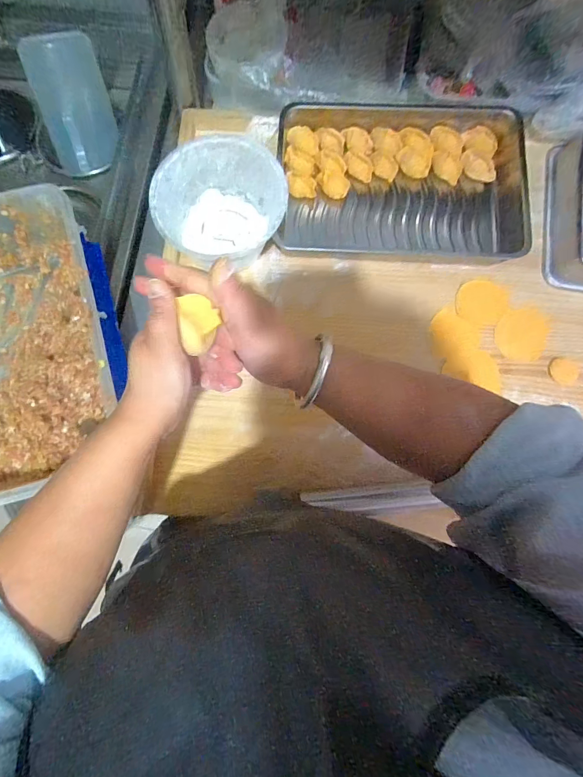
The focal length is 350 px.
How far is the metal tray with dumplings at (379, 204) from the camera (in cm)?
50.1
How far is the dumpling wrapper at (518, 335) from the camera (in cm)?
45.3
